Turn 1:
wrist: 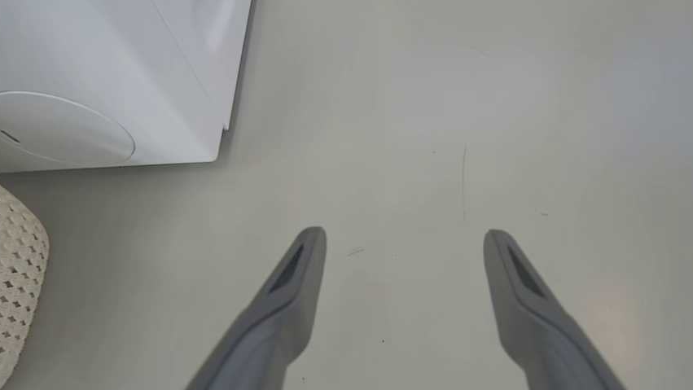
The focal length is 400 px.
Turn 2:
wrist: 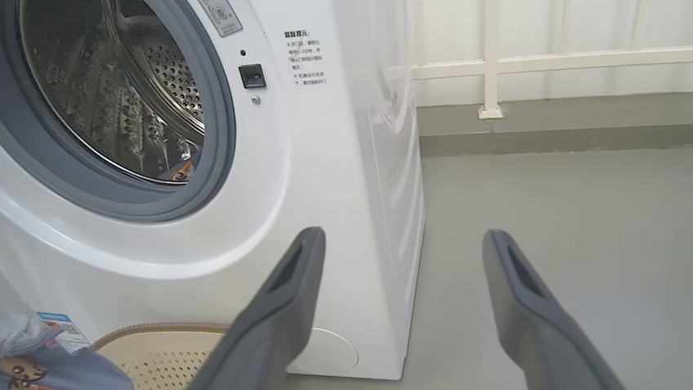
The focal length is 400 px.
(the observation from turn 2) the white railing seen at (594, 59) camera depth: 928 mm
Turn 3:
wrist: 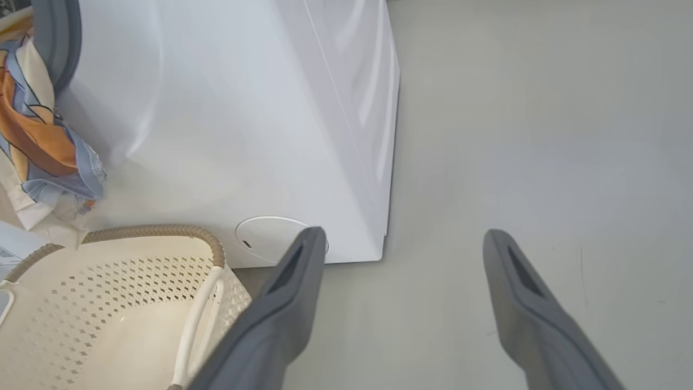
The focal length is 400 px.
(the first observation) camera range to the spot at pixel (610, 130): 336 mm
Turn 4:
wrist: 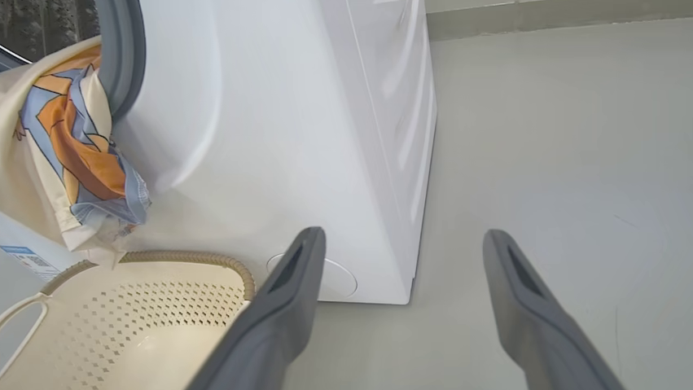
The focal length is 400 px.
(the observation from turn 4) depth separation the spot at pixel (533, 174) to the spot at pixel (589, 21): 209 mm
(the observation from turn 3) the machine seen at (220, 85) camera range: 295 mm
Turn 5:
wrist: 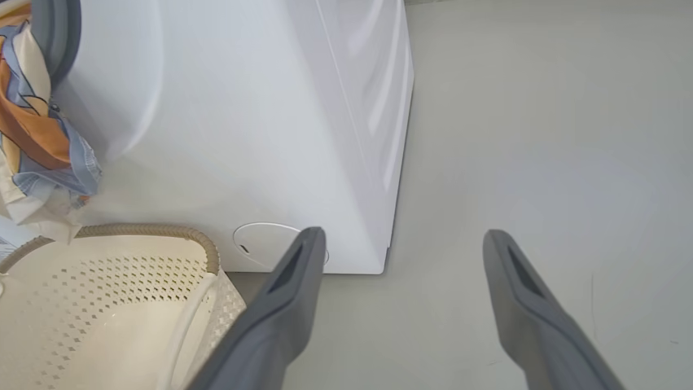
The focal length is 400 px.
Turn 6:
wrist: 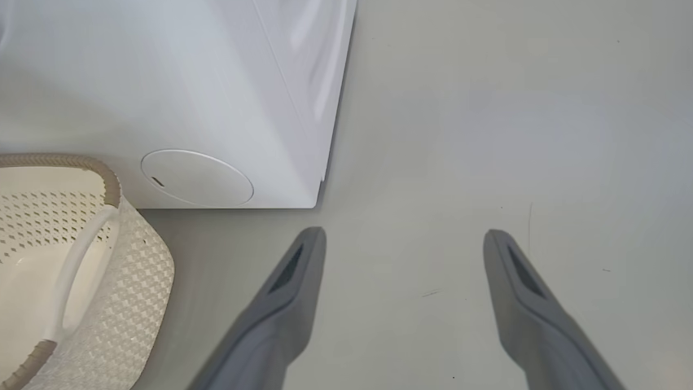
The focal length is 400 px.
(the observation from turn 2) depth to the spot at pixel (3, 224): 556 mm
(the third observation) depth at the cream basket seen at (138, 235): 465 mm
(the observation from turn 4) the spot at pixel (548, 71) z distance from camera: 696 mm
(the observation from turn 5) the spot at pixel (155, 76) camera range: 287 mm
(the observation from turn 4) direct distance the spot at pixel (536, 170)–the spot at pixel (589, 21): 447 mm
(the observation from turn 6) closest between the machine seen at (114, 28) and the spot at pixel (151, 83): the machine seen at (114, 28)
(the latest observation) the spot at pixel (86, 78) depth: 296 mm
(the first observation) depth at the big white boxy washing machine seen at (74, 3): 220 mm
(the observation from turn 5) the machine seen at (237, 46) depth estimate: 249 mm
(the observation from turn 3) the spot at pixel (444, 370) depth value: 388 mm
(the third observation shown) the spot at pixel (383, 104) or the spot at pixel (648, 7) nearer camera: the spot at pixel (383, 104)
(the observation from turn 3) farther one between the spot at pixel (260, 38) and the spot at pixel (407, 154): the spot at pixel (407, 154)
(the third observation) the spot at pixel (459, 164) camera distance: 534 mm
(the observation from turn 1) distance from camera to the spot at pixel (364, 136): 371 mm
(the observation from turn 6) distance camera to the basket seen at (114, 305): 340 mm
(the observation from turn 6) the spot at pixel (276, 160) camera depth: 359 mm
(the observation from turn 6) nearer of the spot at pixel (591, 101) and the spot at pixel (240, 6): the spot at pixel (240, 6)
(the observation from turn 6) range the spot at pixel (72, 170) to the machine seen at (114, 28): 181 mm
